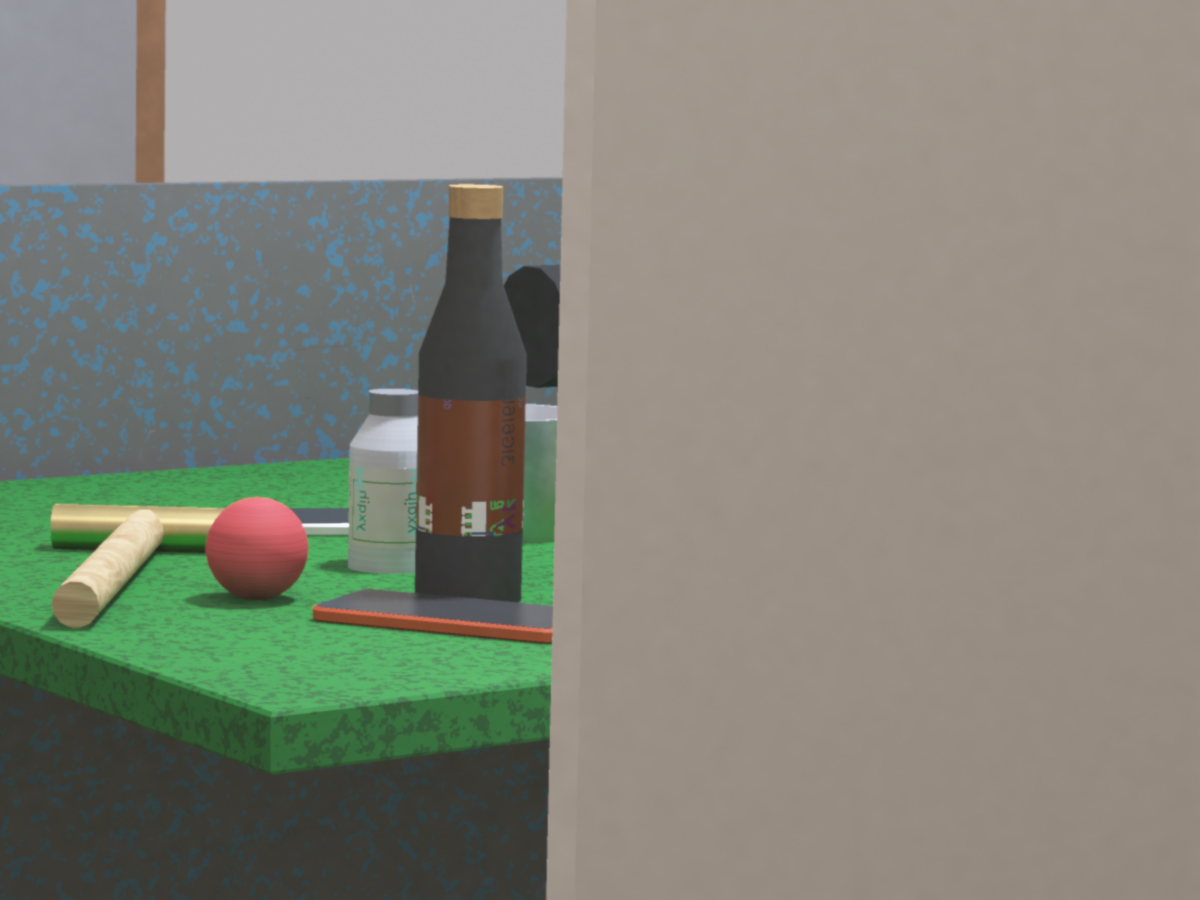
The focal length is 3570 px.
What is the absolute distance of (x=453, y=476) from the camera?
196.3 cm

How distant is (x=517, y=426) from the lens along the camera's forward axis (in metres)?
1.973

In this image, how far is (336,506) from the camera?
7.688 ft

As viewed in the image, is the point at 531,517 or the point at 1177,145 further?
the point at 531,517

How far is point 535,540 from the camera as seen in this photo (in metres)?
2.207

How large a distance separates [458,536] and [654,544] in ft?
1.673

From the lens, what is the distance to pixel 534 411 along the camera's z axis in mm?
2264

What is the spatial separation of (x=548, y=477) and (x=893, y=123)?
0.717 meters

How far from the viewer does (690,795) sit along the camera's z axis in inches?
58.78

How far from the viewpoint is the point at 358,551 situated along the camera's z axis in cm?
208.5

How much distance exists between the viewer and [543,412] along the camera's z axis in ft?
7.422

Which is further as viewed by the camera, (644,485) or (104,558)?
(104,558)

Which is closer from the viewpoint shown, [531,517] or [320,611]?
[320,611]

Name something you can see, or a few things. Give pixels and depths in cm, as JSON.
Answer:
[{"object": "ball", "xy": [257, 548], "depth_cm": 194.9}, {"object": "bottle", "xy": [471, 417], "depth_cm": 195.7}]

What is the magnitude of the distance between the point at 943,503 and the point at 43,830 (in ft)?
3.640

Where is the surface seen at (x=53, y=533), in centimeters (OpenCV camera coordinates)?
(-32.6, 5.0, 212.8)

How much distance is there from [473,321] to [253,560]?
17.8cm

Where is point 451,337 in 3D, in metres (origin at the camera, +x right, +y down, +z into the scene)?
(-0.082, -0.062, 1.958)
